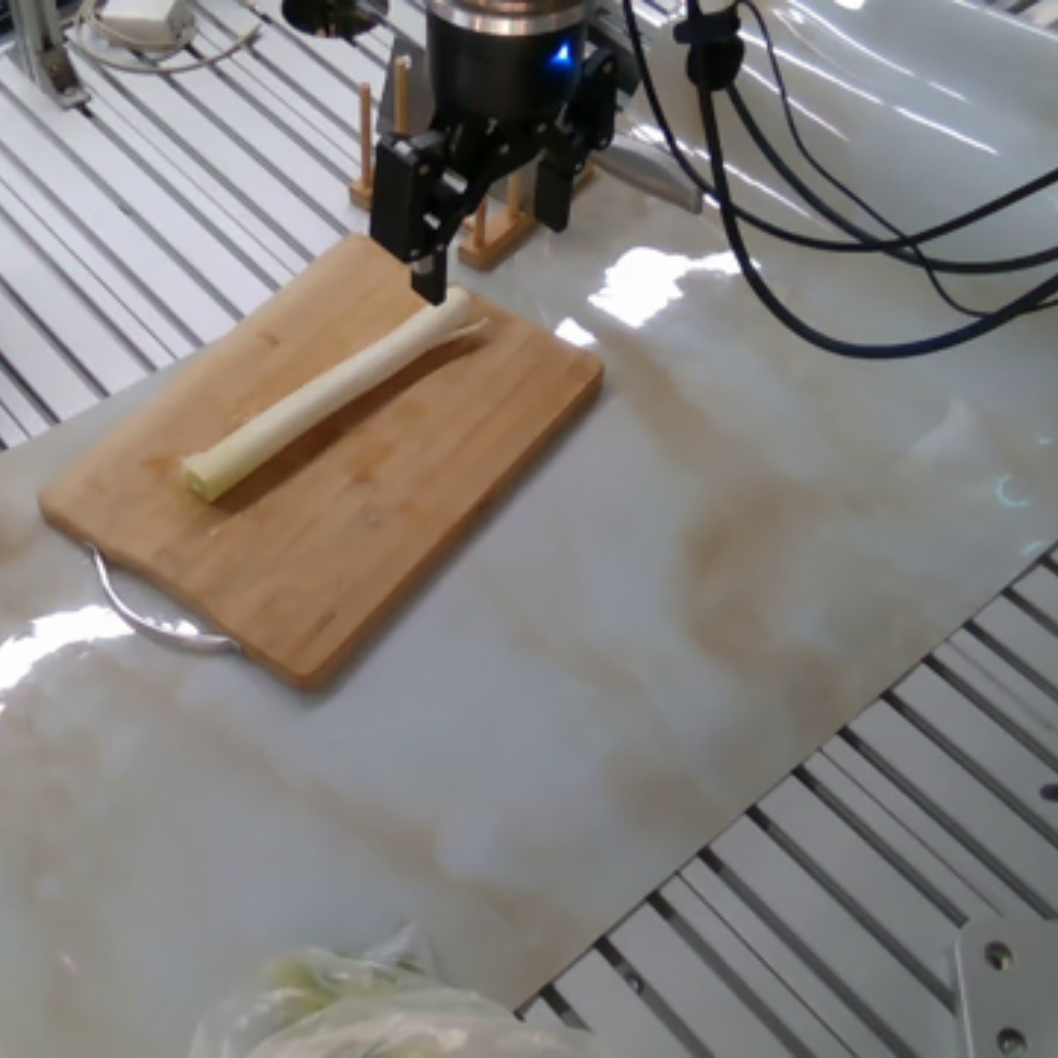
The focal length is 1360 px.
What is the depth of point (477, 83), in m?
0.620
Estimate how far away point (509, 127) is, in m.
0.666
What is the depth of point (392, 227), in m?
0.673
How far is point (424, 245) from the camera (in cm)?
68.5
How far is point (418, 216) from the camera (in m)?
0.659
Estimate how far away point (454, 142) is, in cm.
64.7
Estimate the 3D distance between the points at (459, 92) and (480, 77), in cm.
1.5
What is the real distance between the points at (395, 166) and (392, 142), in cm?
1.1
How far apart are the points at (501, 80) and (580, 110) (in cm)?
12.5
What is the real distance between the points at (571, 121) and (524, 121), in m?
0.068
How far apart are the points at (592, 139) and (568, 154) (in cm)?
2.9
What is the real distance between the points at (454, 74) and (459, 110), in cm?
1.7
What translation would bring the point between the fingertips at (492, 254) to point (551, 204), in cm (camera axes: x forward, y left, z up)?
0.6, -3.3, 2.9
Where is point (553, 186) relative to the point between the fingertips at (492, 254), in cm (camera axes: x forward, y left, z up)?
-0.4, -3.3, 3.6
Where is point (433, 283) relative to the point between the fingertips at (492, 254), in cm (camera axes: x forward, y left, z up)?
-3.4, 3.2, -2.2
